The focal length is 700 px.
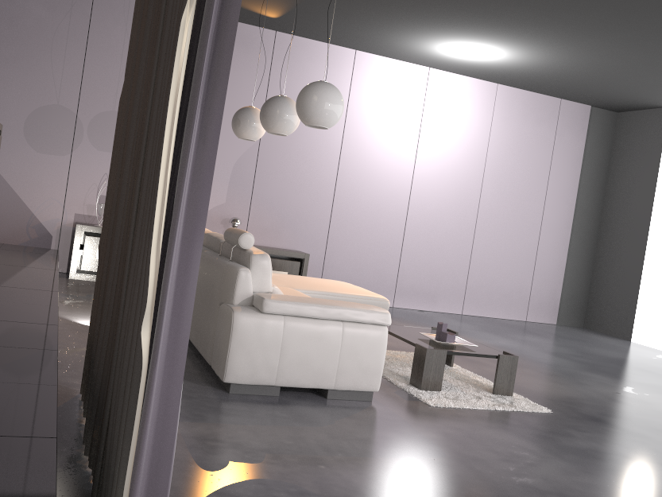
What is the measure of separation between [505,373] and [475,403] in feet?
1.51

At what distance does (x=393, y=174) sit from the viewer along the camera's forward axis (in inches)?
340

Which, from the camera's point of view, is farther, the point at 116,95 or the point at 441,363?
the point at 116,95

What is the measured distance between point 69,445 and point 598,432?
119 inches

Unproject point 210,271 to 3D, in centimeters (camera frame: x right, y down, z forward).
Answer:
(-75, 14, 432)

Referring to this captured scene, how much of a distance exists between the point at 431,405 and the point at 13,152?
514 centimetres

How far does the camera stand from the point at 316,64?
8.14 metres

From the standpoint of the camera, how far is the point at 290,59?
8.02 m

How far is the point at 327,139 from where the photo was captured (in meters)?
8.28

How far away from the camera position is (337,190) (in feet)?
27.5

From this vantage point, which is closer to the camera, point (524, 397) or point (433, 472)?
point (433, 472)

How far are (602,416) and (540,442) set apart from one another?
1.07 metres

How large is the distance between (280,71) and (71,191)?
8.76 ft

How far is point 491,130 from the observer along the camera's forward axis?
9077mm

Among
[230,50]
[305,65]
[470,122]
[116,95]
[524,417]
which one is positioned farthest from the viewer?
[470,122]

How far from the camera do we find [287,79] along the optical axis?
316 inches

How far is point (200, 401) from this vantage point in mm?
3555

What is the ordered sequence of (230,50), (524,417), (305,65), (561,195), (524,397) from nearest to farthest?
(230,50) → (524,417) → (524,397) → (305,65) → (561,195)

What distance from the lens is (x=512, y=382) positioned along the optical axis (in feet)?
15.6

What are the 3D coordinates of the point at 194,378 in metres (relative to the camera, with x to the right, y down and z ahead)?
(-0.77, 0.73, 3.98)

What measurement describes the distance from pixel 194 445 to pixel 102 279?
80 centimetres

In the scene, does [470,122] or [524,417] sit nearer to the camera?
[524,417]

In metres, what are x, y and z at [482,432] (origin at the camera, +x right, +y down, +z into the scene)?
(0.81, 0.98, 3.81)
